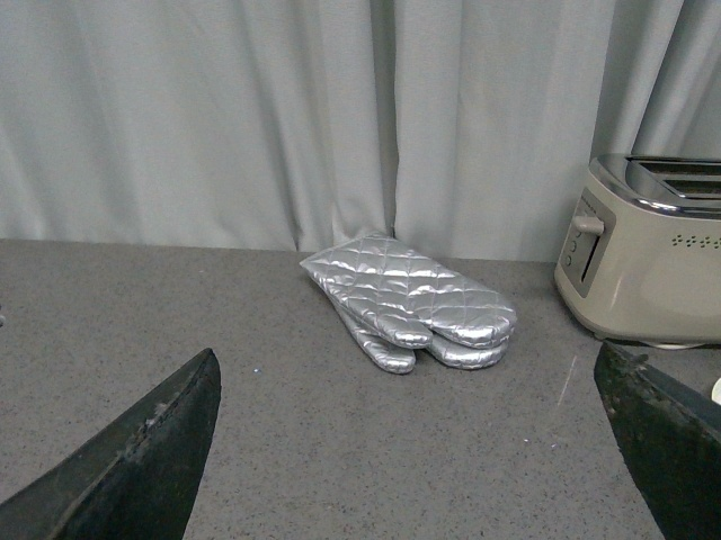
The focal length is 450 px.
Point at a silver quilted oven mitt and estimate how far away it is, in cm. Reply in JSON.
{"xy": [391, 293], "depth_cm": 56.6}
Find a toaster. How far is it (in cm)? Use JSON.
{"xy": [637, 275], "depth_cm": 48.0}
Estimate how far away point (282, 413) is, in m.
0.440
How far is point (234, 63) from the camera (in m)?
0.562
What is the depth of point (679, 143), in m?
0.610
